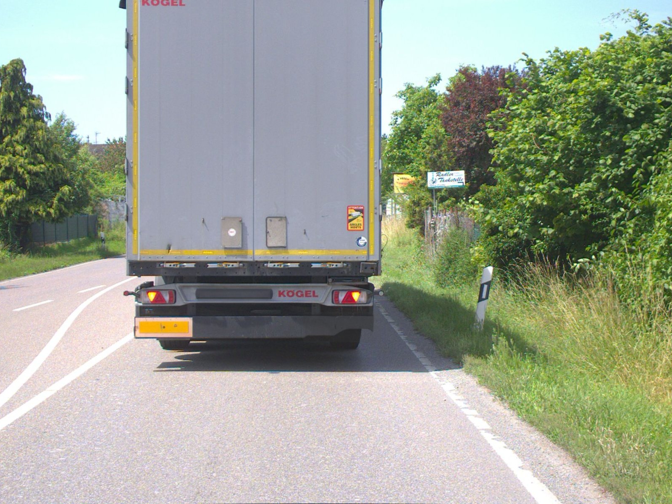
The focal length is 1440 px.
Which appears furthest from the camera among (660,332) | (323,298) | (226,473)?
(660,332)

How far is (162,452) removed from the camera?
9.52m

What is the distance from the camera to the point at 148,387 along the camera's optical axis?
43.7 feet

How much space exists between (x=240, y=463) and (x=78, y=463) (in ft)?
3.42

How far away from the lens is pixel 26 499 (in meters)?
7.91

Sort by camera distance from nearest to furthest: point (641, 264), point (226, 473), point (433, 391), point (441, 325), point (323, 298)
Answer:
point (226, 473), point (433, 391), point (323, 298), point (641, 264), point (441, 325)

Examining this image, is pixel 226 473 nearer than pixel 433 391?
Yes

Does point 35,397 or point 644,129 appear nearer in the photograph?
point 35,397

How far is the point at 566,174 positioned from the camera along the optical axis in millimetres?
20406

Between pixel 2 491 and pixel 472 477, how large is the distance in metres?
2.75

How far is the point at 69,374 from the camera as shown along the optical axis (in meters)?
14.2

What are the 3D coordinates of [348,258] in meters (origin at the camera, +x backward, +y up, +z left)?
(-14.05, -0.06, -0.12)

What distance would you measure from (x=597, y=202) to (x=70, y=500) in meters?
13.3

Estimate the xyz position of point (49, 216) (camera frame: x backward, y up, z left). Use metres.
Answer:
(-54.49, 1.35, 10.86)

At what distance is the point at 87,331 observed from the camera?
19505 millimetres

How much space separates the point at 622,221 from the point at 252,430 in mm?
10607

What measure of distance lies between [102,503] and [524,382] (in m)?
5.72

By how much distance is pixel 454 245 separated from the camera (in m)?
36.1

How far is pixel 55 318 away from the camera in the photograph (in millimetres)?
22261

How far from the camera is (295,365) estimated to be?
15.1m

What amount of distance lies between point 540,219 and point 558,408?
12705 millimetres

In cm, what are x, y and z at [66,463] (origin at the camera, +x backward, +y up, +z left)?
(-905, -132, 170)
